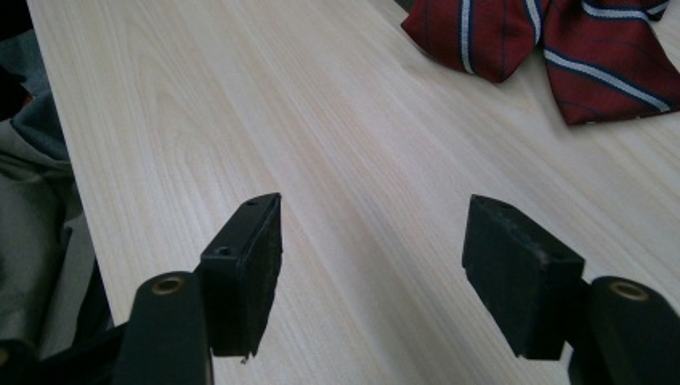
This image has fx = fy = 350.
What distance separates pixel 655,21 from the camera, in cm? Answer in a sentence.

The scene depth at pixel 655,21 is 18.7 cm.

What distance separates pixel 502,133 from the camera, in cm? Answer in a sentence.

The scene depth at pixel 502,133 is 17.9 cm.

What distance separates pixel 295,182 from the camera, in cm? Answer in a sentence.

The scene depth at pixel 295,182 is 18.8 cm.

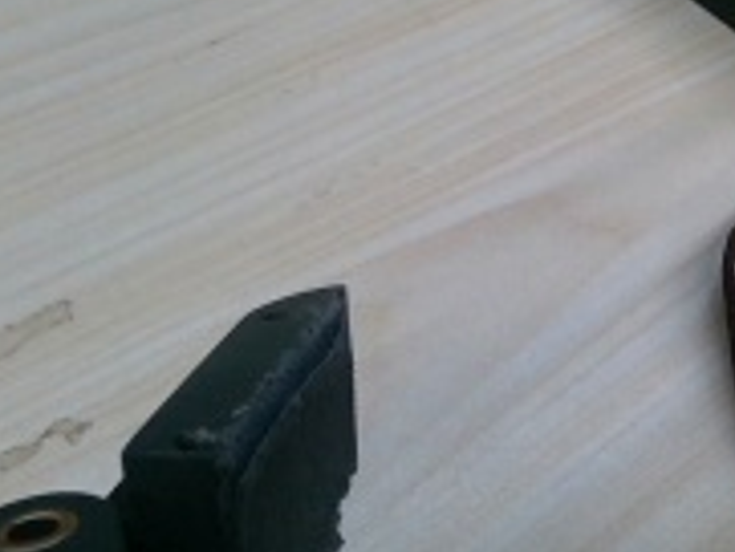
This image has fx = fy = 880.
What distance separates pixel 607,54 from the camera, in cm? Answer in a sentence.

The scene depth at pixel 607,54 is 21.1 cm.

What distance separates pixel 265,111 from the camera, in cm? Answer in a sentence.

The scene depth at pixel 265,111 is 21.3 cm.

What distance separates pixel 436,46 from the camera, in cm? Answer in a sentence.

The scene depth at pixel 436,46 is 21.9 cm.

